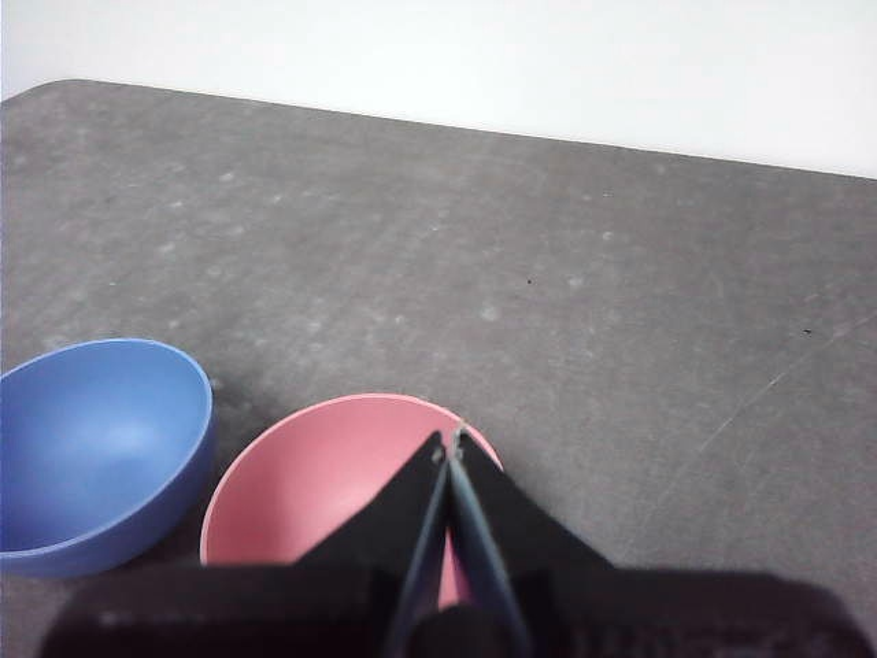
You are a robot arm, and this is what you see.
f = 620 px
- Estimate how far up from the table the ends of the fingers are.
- 23.0 cm
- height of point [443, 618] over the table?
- 26.0 cm
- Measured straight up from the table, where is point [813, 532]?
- 0.0 cm
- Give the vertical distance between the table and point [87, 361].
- 6.4 cm
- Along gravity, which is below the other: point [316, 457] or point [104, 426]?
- point [104, 426]
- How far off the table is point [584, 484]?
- 0.0 cm
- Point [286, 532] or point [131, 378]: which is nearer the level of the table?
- point [286, 532]
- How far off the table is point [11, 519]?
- 2.9 cm
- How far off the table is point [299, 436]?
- 5.9 cm
